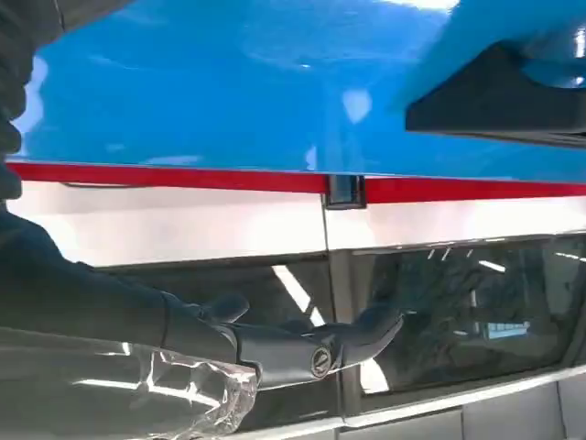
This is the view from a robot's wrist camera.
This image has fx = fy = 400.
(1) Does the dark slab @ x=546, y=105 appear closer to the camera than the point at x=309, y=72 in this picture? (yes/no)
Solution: yes
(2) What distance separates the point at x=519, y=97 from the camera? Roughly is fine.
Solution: It's roughly 25cm from the lens.
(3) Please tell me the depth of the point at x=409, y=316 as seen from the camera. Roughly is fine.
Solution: Approximately 100cm.
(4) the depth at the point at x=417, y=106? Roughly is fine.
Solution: I'd estimate 35cm.
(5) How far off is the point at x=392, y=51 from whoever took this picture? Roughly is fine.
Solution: The depth is 27cm.
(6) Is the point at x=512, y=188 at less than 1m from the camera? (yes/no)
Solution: yes
